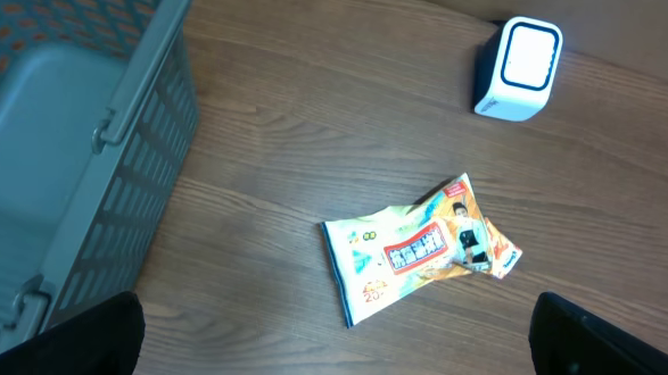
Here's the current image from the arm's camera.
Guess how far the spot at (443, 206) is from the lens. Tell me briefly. Estimated at 48.3 cm.
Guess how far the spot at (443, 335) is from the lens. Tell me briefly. Approximately 50.3 cm.
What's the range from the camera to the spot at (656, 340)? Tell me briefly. It's roughly 54.8 cm from the lens.
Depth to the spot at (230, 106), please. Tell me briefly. 51.3 cm.
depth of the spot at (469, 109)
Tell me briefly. The depth is 56.6 cm.
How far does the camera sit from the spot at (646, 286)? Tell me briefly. Roughly 56.0 cm.
